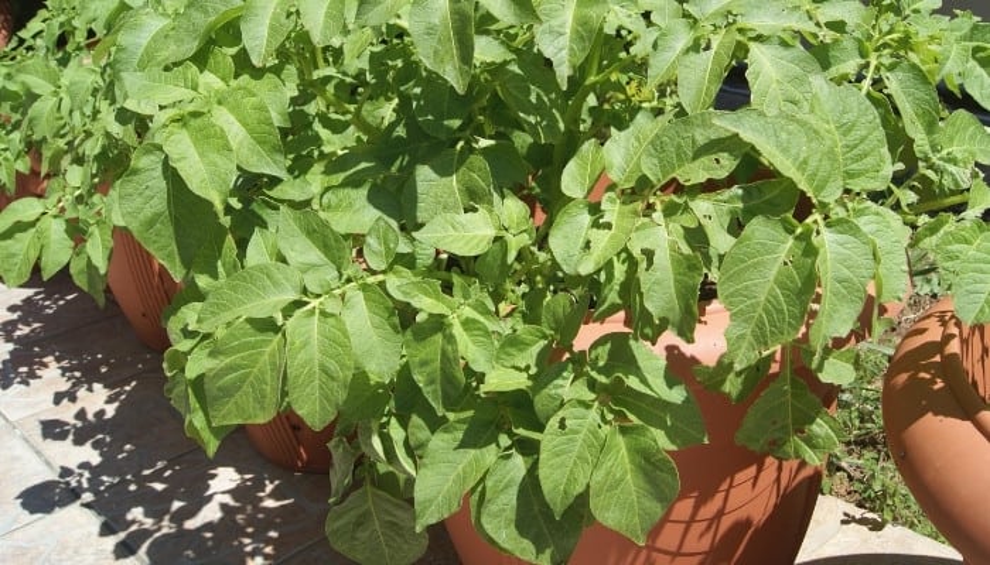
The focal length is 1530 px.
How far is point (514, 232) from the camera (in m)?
1.167
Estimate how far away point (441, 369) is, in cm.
111.6
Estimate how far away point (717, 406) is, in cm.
122.6
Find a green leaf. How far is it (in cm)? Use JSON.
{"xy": [765, 287], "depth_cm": 104.7}
